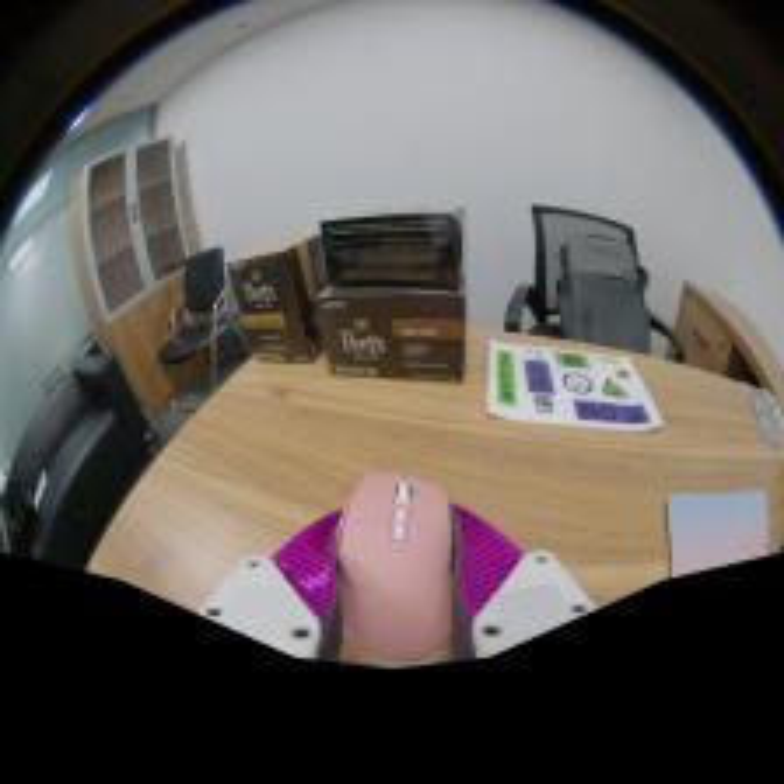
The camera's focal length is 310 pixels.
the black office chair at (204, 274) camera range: 63.1in
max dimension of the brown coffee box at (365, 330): 5.8in
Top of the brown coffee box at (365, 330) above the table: 3.9in
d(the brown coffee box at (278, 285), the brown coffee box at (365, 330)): 4.8in
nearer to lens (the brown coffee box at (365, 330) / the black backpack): The brown coffee box
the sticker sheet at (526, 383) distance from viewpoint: 12.1in
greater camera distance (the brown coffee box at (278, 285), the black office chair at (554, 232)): The black office chair
